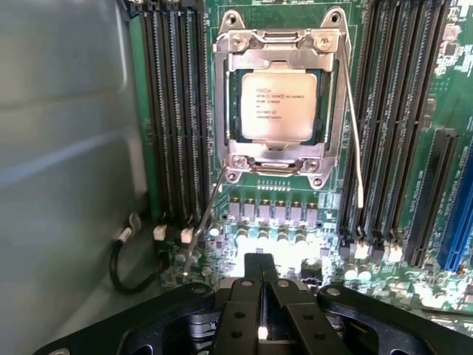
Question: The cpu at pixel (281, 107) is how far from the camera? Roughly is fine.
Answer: Roughly 7 inches from the viewpoint.

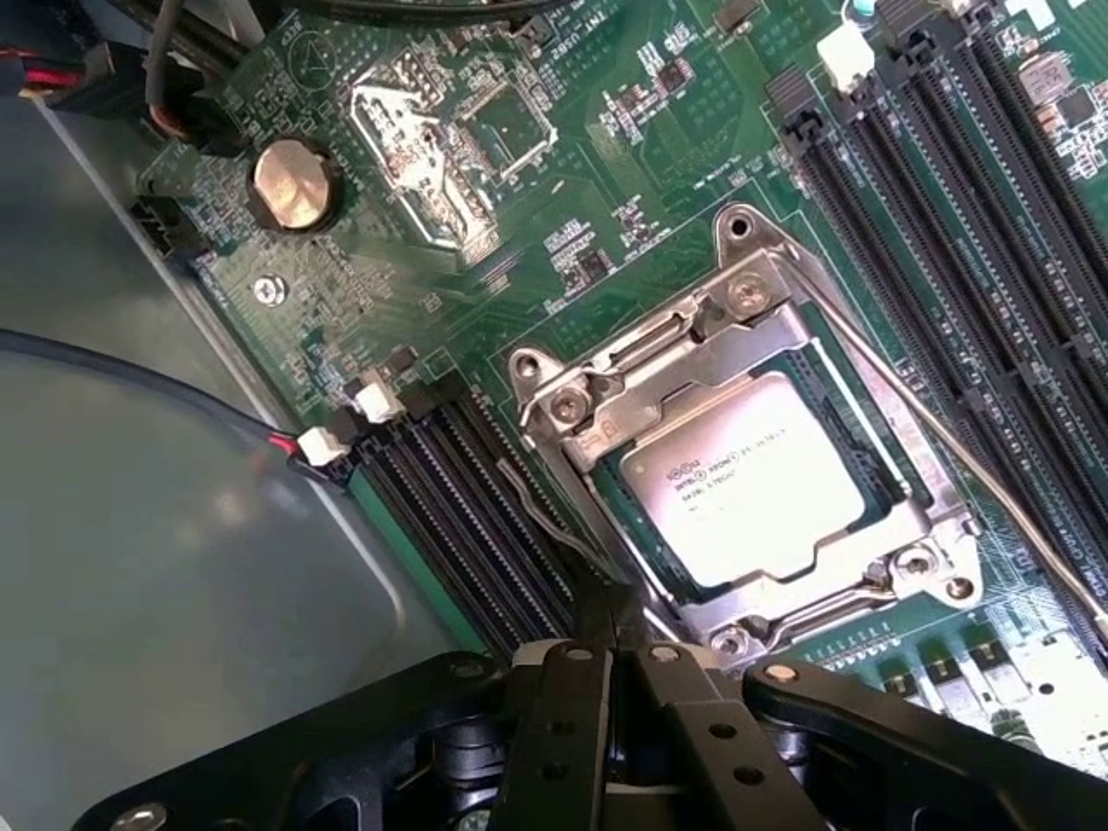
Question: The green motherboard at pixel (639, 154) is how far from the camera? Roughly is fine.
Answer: Roughly 6 inches from the viewpoint.

